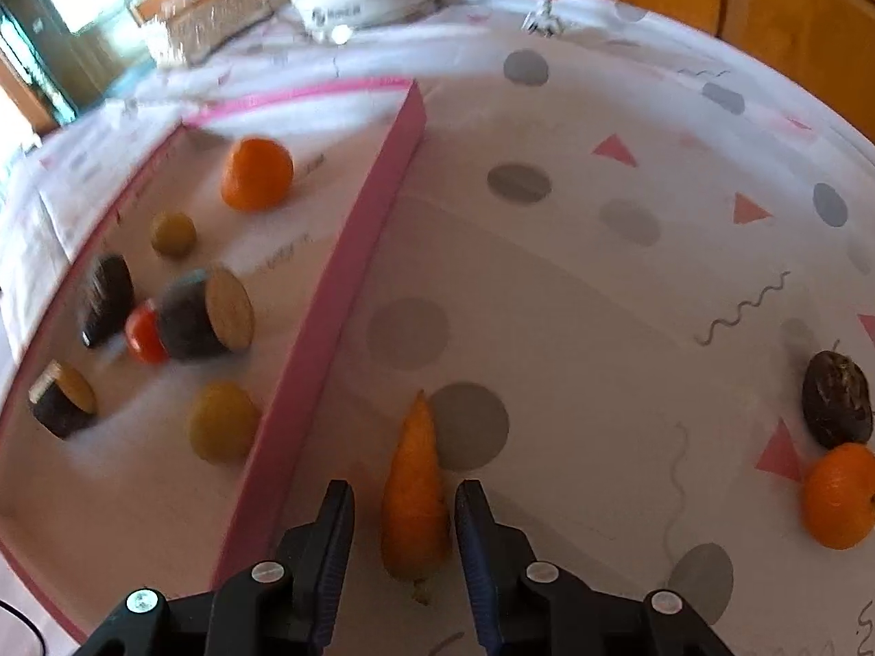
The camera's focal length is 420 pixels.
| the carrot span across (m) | 0.018 |
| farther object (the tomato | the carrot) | tomato |
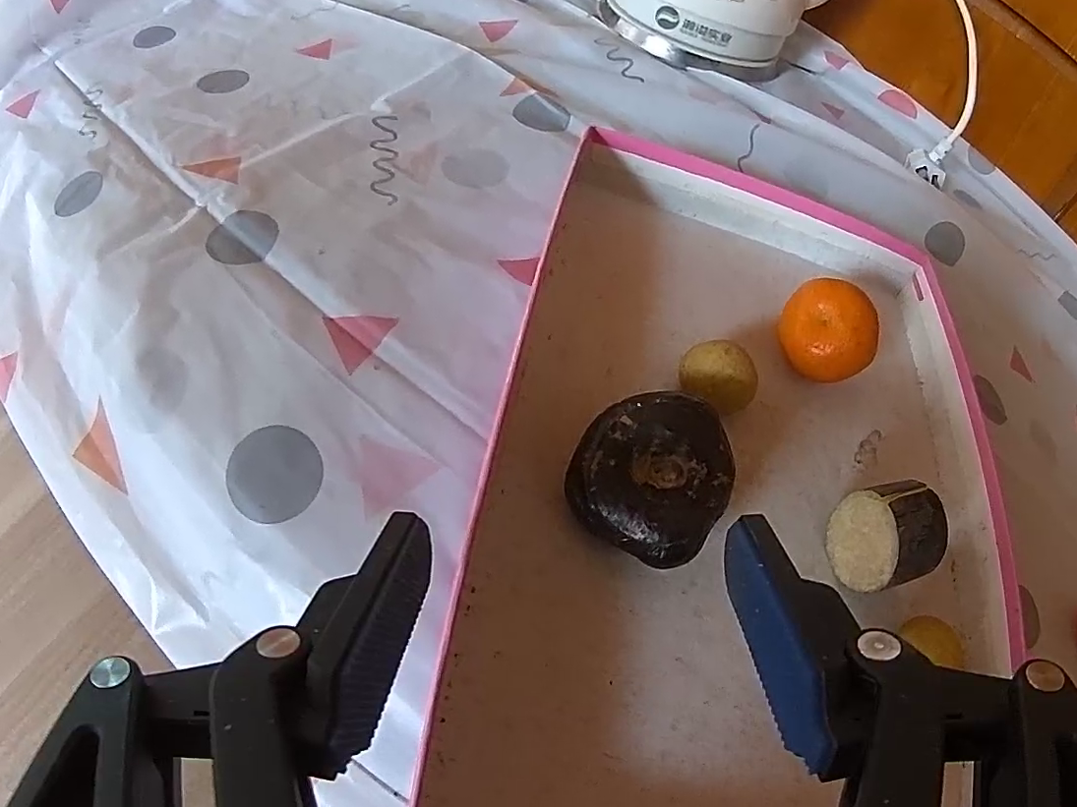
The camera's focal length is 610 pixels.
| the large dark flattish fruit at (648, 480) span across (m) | 0.044 |
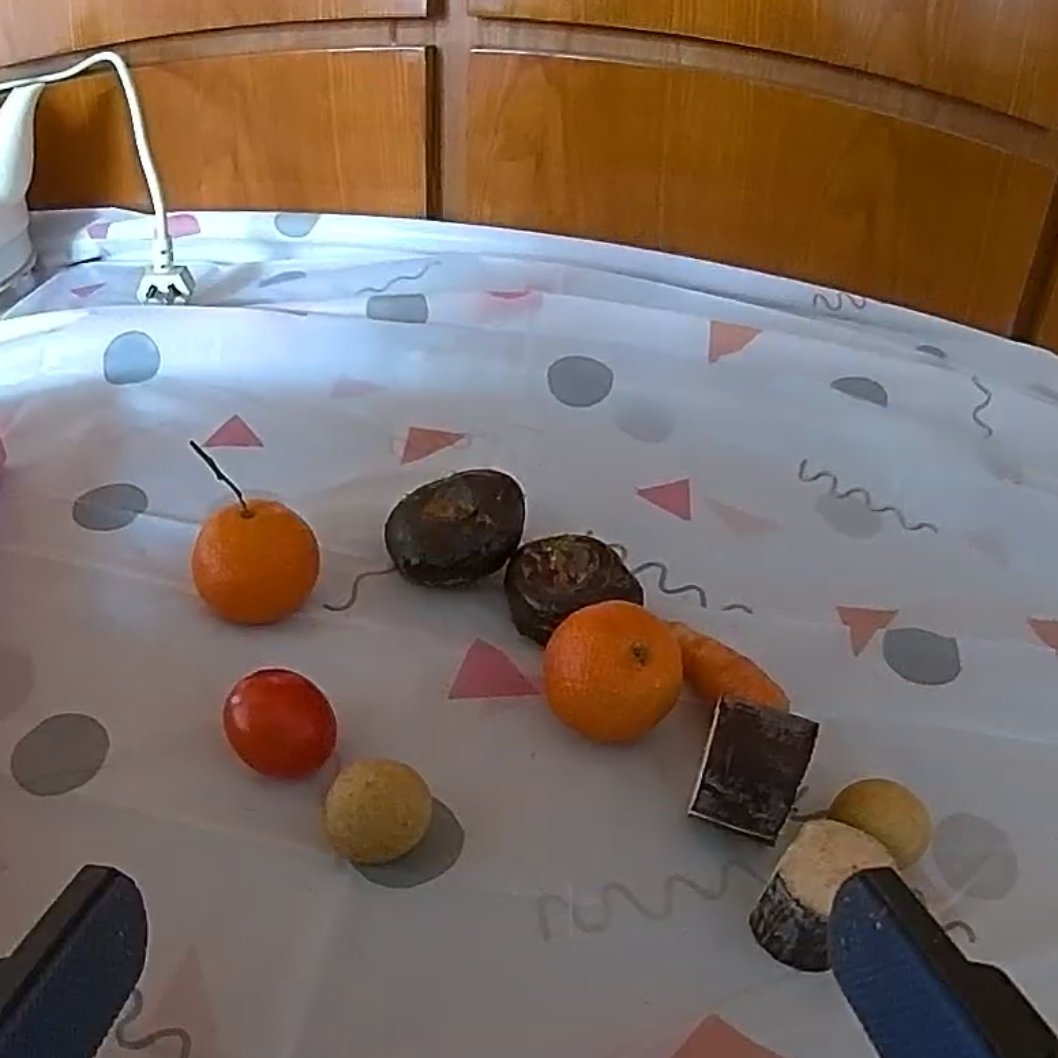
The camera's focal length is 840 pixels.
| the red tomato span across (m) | 0.030 |
